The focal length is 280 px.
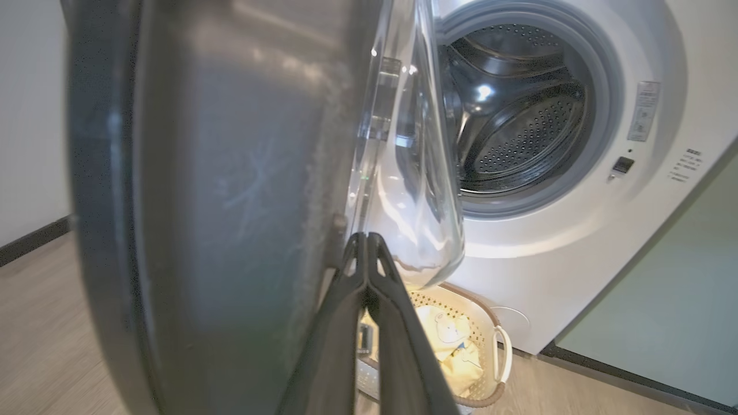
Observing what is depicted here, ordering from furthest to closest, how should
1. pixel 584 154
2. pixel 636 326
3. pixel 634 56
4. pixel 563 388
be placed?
pixel 563 388
pixel 636 326
pixel 584 154
pixel 634 56

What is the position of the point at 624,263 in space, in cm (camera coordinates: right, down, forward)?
(42.6, 10.1, 44.9)

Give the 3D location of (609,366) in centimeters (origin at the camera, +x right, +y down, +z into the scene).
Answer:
(51.4, 34.8, 56.9)

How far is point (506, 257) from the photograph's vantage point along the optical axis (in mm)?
518

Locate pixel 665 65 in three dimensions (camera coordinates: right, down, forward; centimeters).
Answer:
(36.8, -17.0, 32.2)

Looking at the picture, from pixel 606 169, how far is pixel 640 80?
0.416 ft

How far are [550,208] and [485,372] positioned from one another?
11.86 inches

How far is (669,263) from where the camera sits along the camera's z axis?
1.389 feet

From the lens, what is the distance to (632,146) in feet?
1.25

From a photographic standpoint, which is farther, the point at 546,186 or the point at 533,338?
the point at 533,338

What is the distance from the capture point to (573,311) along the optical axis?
0.53 m

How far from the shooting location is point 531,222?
0.49 meters

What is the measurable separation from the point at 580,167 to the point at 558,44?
0.592 feet

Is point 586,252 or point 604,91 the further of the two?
point 586,252

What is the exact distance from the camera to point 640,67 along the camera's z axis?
33.6 cm

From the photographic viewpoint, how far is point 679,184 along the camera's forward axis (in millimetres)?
368

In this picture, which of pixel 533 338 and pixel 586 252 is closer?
pixel 586 252

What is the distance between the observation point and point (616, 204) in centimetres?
41.7

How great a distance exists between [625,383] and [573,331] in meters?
0.24

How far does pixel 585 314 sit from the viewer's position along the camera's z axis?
20.55 inches

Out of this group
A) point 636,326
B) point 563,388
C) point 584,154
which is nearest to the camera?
point 584,154

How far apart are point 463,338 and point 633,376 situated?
1.428 feet

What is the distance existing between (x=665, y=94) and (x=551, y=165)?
16.1cm
